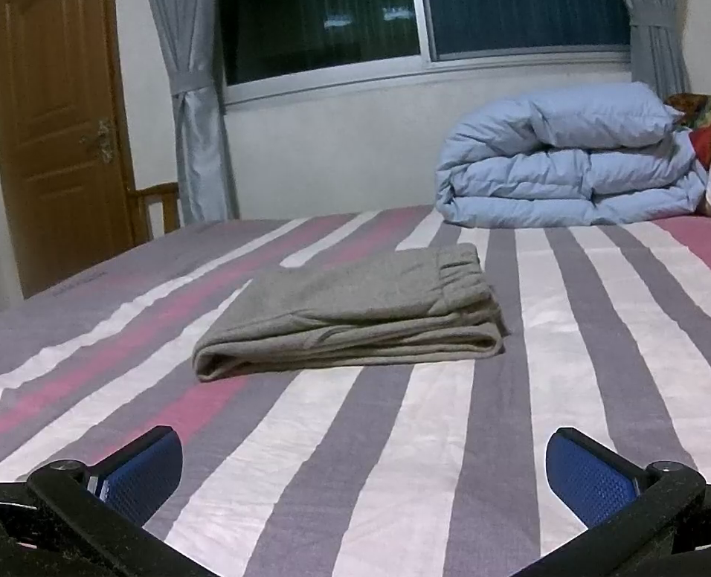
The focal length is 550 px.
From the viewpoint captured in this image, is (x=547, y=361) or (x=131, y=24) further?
(x=131, y=24)

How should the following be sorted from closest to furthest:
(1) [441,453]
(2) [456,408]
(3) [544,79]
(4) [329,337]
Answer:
(1) [441,453], (2) [456,408], (4) [329,337], (3) [544,79]

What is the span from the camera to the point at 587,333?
1.401 ft

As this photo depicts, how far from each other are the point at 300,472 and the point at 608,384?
0.677 feet

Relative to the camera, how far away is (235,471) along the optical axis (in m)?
0.296

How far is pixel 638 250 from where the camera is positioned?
69.8 cm

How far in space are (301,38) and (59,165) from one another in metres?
1.274

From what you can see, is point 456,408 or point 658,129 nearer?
point 456,408

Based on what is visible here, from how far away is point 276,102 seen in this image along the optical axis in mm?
2097

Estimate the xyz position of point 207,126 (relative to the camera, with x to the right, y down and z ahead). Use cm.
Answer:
(-57.8, -63.0, 204.7)

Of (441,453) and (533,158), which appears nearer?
(441,453)

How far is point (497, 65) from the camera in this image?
1910 mm

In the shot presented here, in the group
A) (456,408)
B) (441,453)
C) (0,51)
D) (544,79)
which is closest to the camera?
(441,453)

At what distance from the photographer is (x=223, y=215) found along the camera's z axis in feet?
6.836

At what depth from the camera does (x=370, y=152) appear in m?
2.058

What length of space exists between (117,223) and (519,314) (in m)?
2.183

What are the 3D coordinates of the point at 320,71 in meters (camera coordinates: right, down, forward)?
(-0.138, -0.852, 2.066)

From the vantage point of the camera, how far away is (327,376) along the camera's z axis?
0.421 metres

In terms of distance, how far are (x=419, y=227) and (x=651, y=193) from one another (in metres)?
0.495

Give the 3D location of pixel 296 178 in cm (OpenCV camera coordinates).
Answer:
(-23.1, -43.1, 213.6)

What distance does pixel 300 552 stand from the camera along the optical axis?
0.738 ft

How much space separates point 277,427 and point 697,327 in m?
0.339

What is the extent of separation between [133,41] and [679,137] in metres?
2.146
